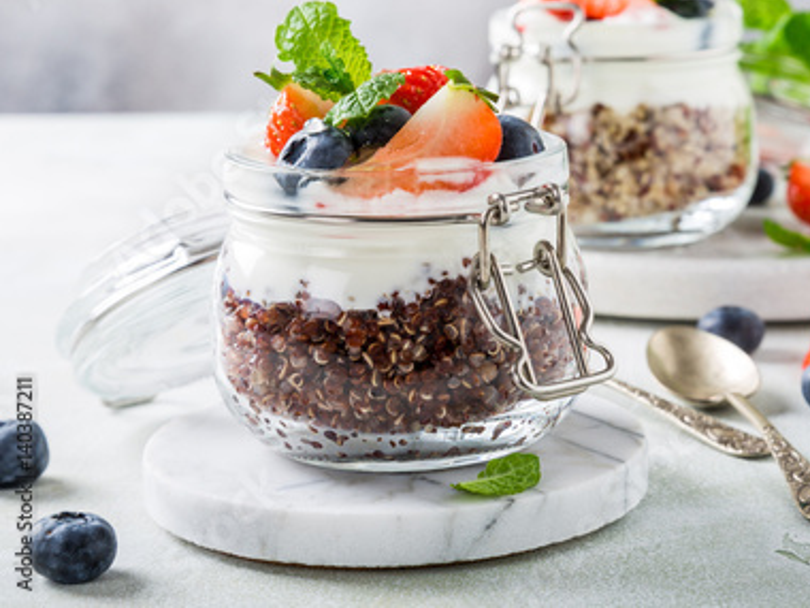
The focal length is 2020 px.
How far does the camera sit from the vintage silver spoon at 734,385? 61.3 centimetres.
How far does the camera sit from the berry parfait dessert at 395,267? 49.6 centimetres.
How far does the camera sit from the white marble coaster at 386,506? 49.4 centimetres.
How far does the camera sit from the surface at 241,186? 51.2 centimetres.
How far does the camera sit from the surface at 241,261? 51.6 centimetres.
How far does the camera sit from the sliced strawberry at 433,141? 50.5 centimetres.
